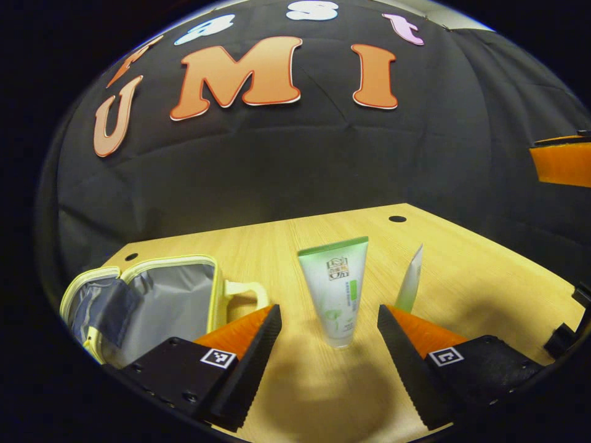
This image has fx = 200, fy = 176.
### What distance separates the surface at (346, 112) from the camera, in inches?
Looks like 19.2 inches.

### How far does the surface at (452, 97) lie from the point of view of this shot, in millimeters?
I'd say 420 millimeters.

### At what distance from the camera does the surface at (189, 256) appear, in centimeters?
The surface at (189, 256) sits about 32.5 centimeters away.

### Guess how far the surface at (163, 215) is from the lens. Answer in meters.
Roughly 0.583 meters from the viewpoint.

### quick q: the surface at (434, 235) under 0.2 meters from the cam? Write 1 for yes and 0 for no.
0

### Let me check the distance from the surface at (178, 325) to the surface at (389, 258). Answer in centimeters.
Around 42.5 centimeters.

